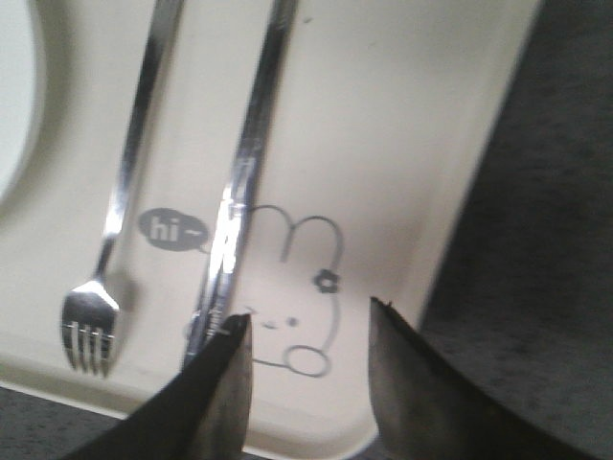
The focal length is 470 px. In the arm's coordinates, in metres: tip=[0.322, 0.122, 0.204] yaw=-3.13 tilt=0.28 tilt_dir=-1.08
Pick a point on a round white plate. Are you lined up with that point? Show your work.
Round white plate: at (22, 62)
Going straight down, the gripper lands at: (340, 269)
Offset right in the image: about -0.124 m
Offset up in the image: about 0.089 m
Image right, in the arm's axes = (cos(yaw), sin(yaw)) = (cos(-3.13), sin(-3.13)) = (-1.000, -0.012)
Image up, in the arm's axes = (-sin(yaw), cos(yaw)) = (0.012, -1.000)
Move = offset right * image right + offset up * image up = -0.124 * (-1.000, -0.012) + 0.089 * (0.012, -1.000) = (0.125, -0.088) m
Target = tip + move = (0.322, 0.122) + (0.125, -0.088) = (0.447, 0.034) m
Distance to move = sqrt(0.125^2 + (-0.088)^2) = 0.153 m
Lined up (within 0.02 m)? 0.153 >= 0.02, so no
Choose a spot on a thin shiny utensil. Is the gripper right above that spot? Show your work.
Thin shiny utensil: at (239, 192)
Going straight down, the gripper lands at: (340, 269)
Offset right in the image: about -0.043 m
Offset up in the image: about 0.034 m
Image right, in the arm's axes = (cos(yaw), sin(yaw)) = (cos(-3.13), sin(-3.13)) = (-1.000, -0.012)
Image up, in the arm's axes = (-sin(yaw), cos(yaw)) = (0.012, -1.000)
Move = offset right * image right + offset up * image up = -0.043 * (-1.000, -0.012) + 0.034 * (0.012, -1.000) = (0.043, -0.033) m
Target = tip + move = (0.322, 0.122) + (0.043, -0.033) = (0.365, 0.089) m
Distance to move = sqrt(0.043^2 + (-0.033)^2) = 0.054 m
Lined up (within 0.02 m)? 0.054 >= 0.02, so no
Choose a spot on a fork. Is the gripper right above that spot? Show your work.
Fork: at (90, 311)
Going straight down, the gripper lands at: (340, 269)
Offset right in the image: about -0.105 m
Offset up in the image: about -0.014 m
Image right, in the arm's axes = (cos(yaw), sin(yaw)) = (cos(-3.13), sin(-3.13)) = (-1.000, -0.012)
Image up, in the arm's axes = (-sin(yaw), cos(yaw)) = (0.012, -1.000)
Move = offset right * image right + offset up * image up = -0.105 * (-1.000, -0.012) + (-0.014) * (0.012, -1.000) = (0.105, 0.015) m
Target = tip + move = (0.322, 0.122) + (0.105, 0.015) = (0.427, 0.137) m
Distance to move = sqrt(0.105^2 + 0.015^2) = 0.106 m
Lined up (within 0.02 m)? 0.106 >= 0.02, so no
